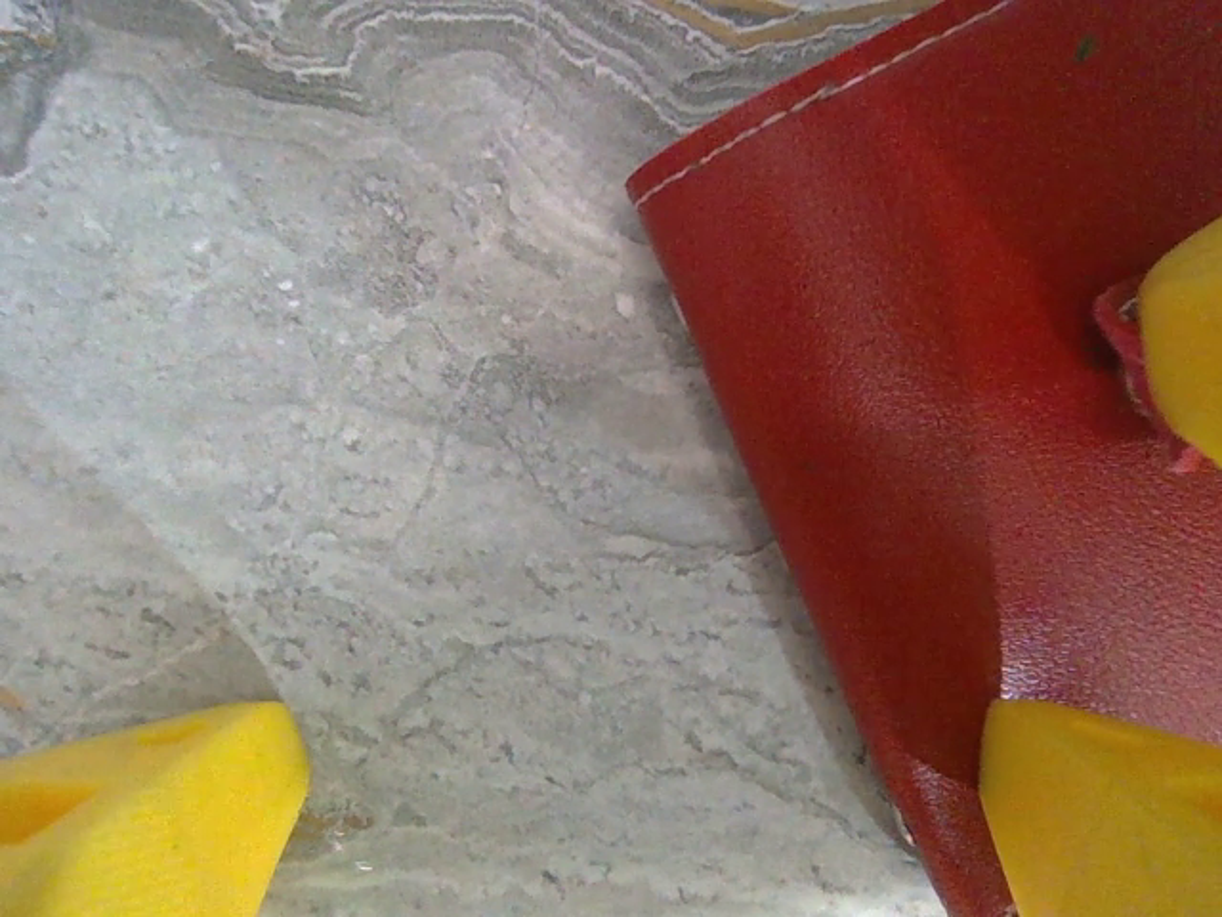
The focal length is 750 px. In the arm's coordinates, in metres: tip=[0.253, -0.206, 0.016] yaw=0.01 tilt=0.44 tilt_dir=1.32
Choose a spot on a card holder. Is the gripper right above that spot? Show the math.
Card holder: pixel (898, 383)
Going straight down, the gripper lands at: (626, 728)
Error right in the picture ≈ 0.028 m
Error up in the picture ≈ 0.044 m
Picture right, in the arm's axes = (cos(yaw), sin(yaw)) = (cos(0.01), sin(0.01)) = (1.000, 0.010)
Picture up, in the arm's axes = (-sin(yaw), cos(yaw)) = (-0.010, 1.000)
Move = error right × picture right + error up × picture up = 0.028 × (1.000, 0.010) + 0.044 × (-0.010, 1.000) = (0.028, 0.044) m
Target = tip + move = (0.253, -0.206) + (0.028, 0.044) = (0.281, -0.162) m
Distance to move = √(0.028² + 0.044²) = 0.052 m
Lined up (within 0.02 m)? 0.052 ≥ 0.02, so no
